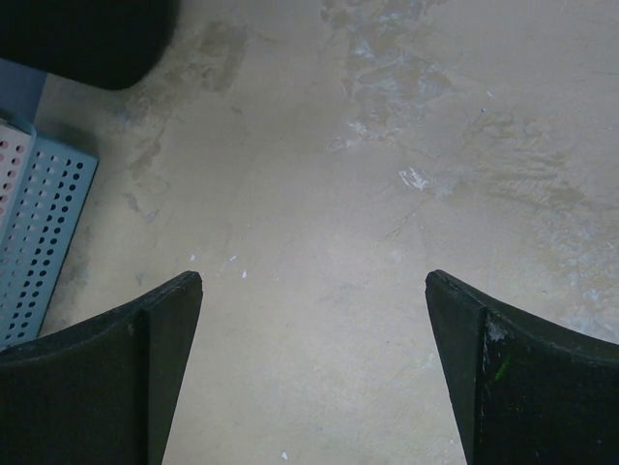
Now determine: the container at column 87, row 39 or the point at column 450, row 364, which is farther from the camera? The container at column 87, row 39 is farther.
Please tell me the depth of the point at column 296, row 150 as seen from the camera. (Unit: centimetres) Its depth is about 36.0 cm.
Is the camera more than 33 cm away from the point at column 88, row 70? Yes.
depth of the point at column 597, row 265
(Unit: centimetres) It's about 24.3 cm away.
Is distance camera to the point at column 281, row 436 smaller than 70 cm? Yes.
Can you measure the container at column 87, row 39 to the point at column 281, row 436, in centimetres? It comes to 46.0 cm.
